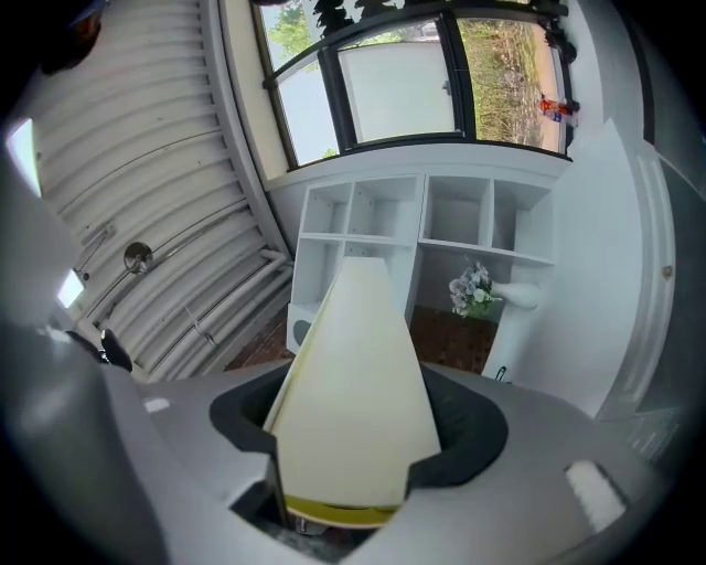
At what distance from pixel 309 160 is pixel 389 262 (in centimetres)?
124.5

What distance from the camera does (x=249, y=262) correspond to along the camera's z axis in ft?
5.14

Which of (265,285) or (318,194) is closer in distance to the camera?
(318,194)

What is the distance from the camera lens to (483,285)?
19.11 inches

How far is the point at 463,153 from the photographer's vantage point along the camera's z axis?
55.6 centimetres

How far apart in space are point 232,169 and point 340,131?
106.5 cm

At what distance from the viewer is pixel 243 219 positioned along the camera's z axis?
1409mm

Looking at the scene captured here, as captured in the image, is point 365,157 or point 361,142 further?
point 361,142

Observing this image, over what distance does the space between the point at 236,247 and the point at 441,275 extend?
1805mm

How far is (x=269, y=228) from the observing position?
148.8 centimetres

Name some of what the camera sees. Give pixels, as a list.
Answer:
- board (356, 375)

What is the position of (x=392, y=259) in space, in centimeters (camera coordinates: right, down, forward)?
(18.7, -10.4, 84.2)

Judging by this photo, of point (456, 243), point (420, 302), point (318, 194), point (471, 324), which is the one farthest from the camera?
point (420, 302)

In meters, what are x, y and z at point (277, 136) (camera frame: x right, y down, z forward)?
(-0.722, -1.324, 1.162)

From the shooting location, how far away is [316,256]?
3.234 ft

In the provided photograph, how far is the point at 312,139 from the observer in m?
1.16

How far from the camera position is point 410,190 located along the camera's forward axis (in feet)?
2.21

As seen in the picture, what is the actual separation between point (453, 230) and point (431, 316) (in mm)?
662
